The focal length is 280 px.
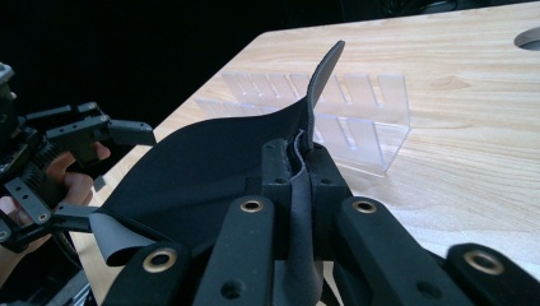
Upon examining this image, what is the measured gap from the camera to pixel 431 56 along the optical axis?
14.02 inches

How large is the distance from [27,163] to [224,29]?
39.41 inches

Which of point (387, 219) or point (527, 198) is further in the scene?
point (527, 198)

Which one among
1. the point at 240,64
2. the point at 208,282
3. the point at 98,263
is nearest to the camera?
the point at 208,282

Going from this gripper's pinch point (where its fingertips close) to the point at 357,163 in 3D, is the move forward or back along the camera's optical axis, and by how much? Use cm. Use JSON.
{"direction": "forward", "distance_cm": 17.7}

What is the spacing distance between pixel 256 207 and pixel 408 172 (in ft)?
0.751

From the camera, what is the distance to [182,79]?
3.460 feet

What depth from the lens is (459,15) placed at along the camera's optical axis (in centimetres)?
38.9

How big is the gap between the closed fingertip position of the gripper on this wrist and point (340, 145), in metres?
0.183

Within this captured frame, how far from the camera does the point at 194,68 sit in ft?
3.502

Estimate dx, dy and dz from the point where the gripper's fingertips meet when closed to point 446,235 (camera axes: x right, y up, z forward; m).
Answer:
(0.129, -0.059, 0.099)

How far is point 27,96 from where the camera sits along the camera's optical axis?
787 mm

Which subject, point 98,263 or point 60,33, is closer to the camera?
point 98,263

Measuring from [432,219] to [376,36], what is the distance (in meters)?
0.340

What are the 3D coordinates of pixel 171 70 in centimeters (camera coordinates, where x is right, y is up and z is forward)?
(-35.4, 30.6, 101.6)

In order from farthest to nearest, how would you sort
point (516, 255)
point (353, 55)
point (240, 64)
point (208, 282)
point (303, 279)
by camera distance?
point (240, 64), point (353, 55), point (516, 255), point (303, 279), point (208, 282)

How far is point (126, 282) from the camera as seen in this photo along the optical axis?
5.2cm

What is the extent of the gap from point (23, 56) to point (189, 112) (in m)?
0.590

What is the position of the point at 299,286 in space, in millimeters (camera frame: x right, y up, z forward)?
(10, -39, 81)

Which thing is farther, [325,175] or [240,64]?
[240,64]

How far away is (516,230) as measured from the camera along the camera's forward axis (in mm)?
193

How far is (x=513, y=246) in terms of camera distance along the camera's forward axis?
187 mm

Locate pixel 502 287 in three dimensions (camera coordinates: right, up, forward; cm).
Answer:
(4.3, -2.5, 5.0)

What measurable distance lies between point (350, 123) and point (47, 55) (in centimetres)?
92.8

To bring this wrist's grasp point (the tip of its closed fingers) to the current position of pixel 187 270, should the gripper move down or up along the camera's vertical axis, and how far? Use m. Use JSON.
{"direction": "down", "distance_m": 0.021}

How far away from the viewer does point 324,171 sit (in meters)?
0.087

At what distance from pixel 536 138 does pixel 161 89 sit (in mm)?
1023
